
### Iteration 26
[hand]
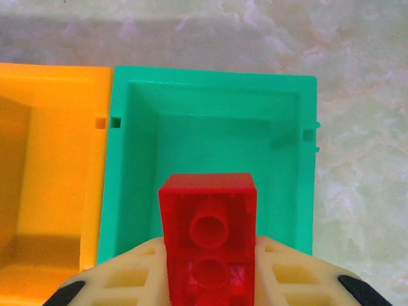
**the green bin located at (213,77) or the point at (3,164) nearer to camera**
The green bin located at (213,77)

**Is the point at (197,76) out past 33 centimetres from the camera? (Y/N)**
N

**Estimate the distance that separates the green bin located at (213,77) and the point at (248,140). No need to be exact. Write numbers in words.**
Nine centimetres


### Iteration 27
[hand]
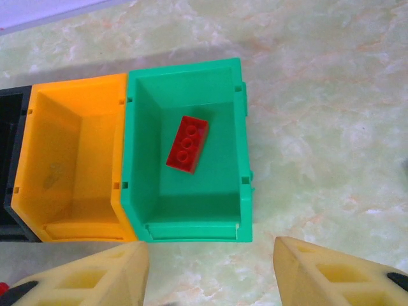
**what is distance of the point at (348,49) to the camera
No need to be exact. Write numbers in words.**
Thirty-one centimetres

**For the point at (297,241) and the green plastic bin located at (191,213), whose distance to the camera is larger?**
The green plastic bin located at (191,213)

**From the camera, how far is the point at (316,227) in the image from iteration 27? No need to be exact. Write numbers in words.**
Twenty-seven centimetres

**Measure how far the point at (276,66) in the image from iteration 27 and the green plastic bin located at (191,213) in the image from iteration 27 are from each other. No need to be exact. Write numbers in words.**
Twenty-one centimetres

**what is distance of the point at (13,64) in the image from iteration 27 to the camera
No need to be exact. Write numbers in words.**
Forty-one centimetres

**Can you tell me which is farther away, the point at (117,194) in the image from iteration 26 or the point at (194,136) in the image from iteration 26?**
The point at (194,136) in the image from iteration 26

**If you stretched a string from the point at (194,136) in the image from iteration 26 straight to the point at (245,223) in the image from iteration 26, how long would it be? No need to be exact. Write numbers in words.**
Fifteen centimetres

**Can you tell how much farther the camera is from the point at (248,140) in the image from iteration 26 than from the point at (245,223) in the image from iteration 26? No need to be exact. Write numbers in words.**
Fourteen centimetres

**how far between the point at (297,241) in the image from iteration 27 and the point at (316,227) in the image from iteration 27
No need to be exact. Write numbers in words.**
Twenty-one centimetres

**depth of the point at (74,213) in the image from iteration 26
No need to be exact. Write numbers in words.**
Twenty-two centimetres

